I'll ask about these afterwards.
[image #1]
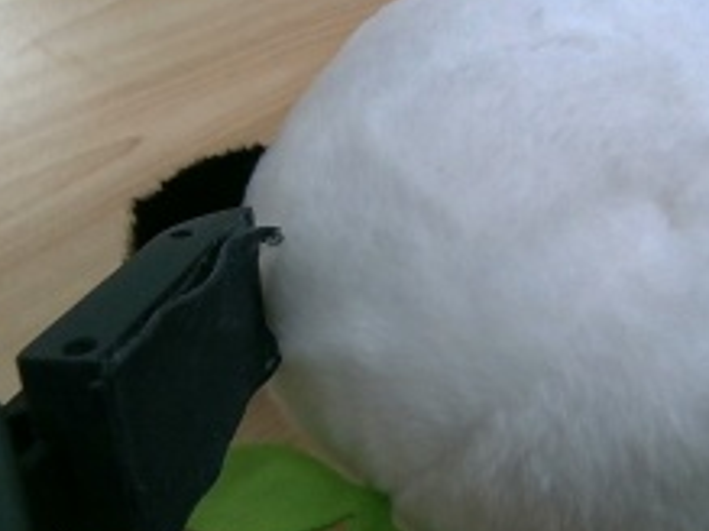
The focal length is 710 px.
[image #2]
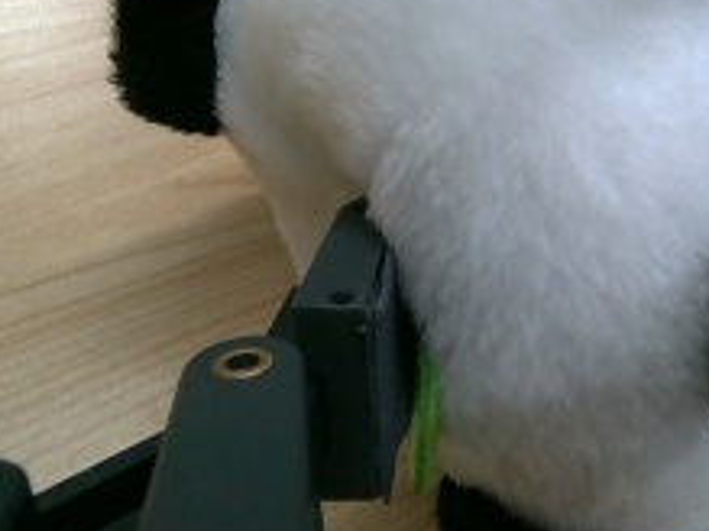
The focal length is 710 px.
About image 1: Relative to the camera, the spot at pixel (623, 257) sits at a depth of 9.1 cm.
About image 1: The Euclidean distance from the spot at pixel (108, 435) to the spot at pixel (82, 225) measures 13.0 cm.
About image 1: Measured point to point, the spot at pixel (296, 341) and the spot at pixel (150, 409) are 3.1 cm apart.
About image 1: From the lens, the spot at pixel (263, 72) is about 23.5 cm away.
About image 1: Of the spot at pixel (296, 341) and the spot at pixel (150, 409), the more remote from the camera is the spot at pixel (296, 341).
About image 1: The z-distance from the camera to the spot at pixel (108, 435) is 7.2 cm.
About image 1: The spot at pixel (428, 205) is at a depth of 9.1 cm.
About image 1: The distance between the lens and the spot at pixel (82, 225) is 19.1 cm.
